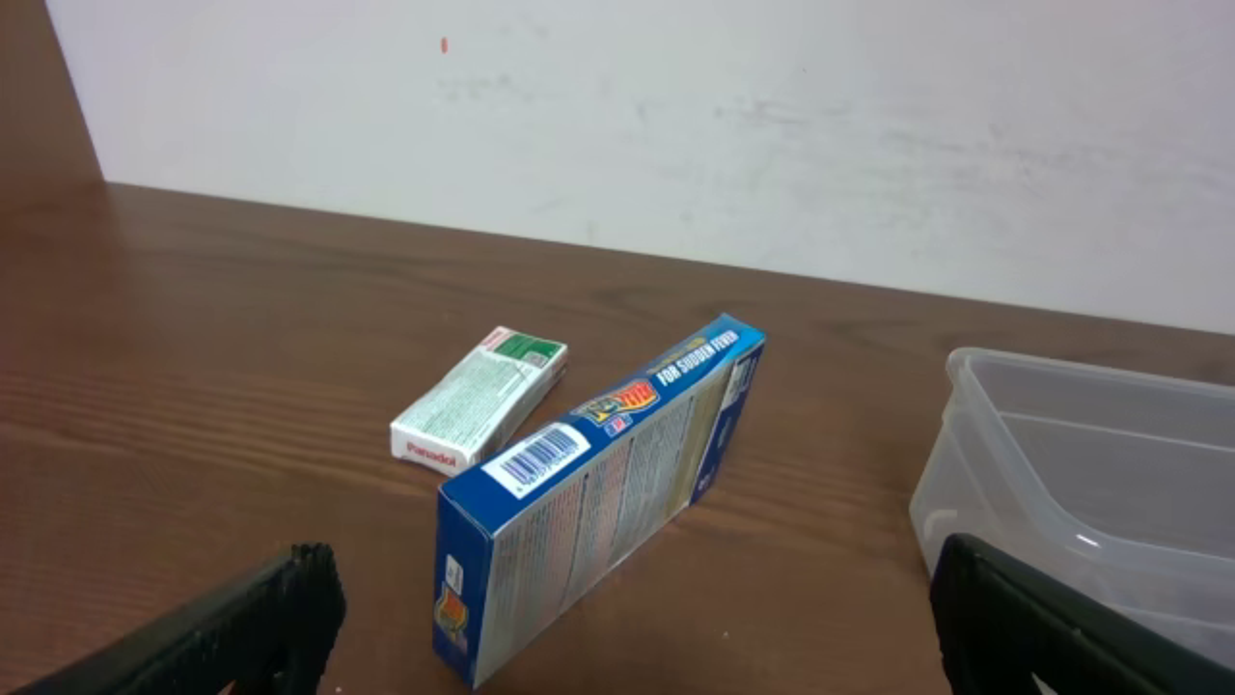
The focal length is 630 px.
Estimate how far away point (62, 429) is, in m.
0.333
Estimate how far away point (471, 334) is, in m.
0.461
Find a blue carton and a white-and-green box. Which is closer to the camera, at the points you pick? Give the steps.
Blue carton: at (601, 493), depth ≈ 23.6 cm
White-and-green box: at (479, 398), depth ≈ 35.1 cm
Comparison: 23.6 < 35.1
Closer to the camera: blue carton
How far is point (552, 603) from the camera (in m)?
0.255
